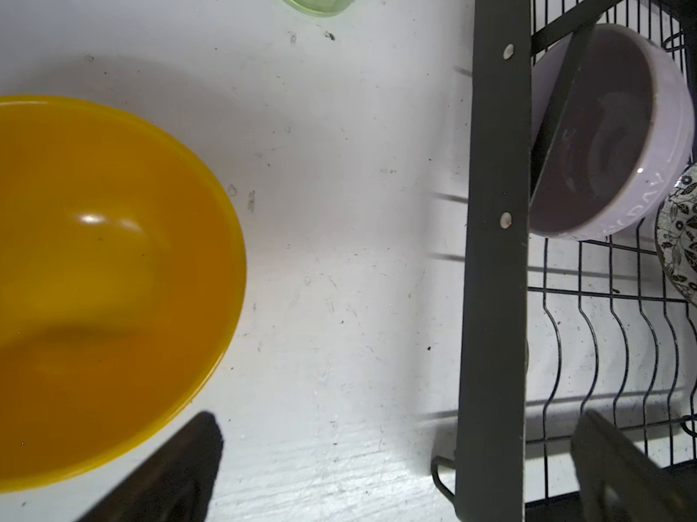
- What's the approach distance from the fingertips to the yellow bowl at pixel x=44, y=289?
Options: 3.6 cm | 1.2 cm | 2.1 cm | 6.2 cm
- 6.2 cm
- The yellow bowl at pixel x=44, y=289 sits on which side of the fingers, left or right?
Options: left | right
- left
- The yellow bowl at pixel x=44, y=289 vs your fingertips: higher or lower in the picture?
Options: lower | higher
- higher
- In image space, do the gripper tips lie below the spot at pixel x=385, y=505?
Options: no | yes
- no
